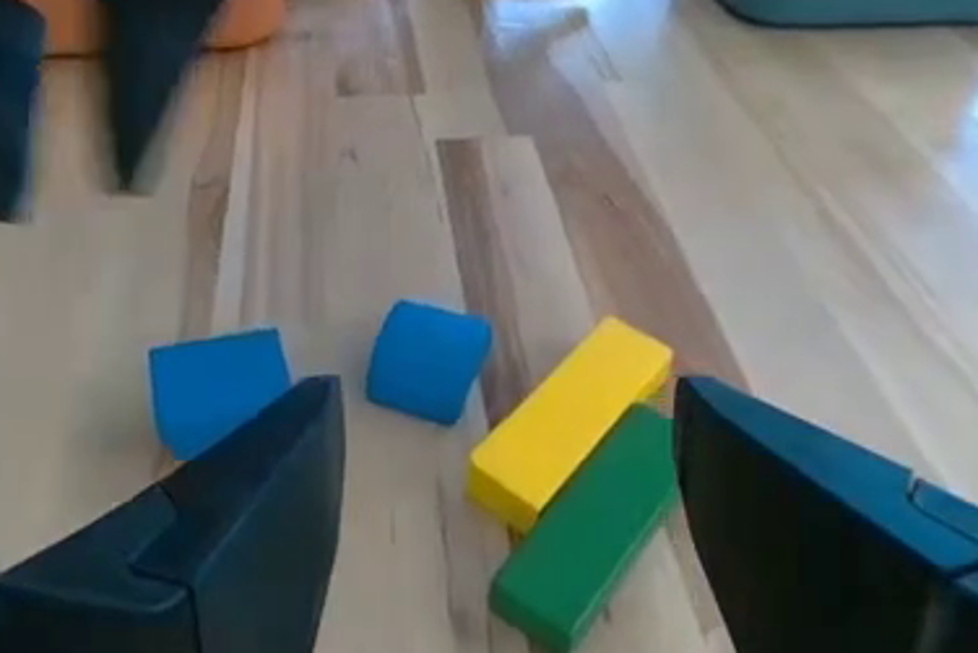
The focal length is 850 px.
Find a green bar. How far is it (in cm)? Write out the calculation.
Location: (565, 565)
Endpoints: (558, 499), (633, 555)
Size in pixels = √((633 - 558)² + (555 - 499)²) = 94 px
Physical size ≈ 2.3 cm
Depth = focal length · physical size / size in pixels = 850 · 2.3 / 94 = 20.8 cm
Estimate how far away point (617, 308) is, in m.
0.301
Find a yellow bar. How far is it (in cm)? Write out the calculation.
Location: (612, 370)
Endpoints: (536, 391), (595, 446)
Size in pixels = √((595 - 536)² + (446 - 391)²) = 81 px
Physical size ≈ 2.3 cm
Depth = focal length · physical size / size in pixels = 850 · 2.3 / 81 = 24.1 cm
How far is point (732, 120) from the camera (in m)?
0.400
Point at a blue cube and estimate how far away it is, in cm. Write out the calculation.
Location: (433, 344)
Endpoints: (411, 414), (444, 310)
Size in pixels = √((444 - 411)² + (414 - 310)²) = 109 px
Physical size ≈ 3.4 cm
Depth = focal length · physical size / size in pixels = 850 · 3.4 / 109 = 26.5 cm
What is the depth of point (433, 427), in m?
0.258
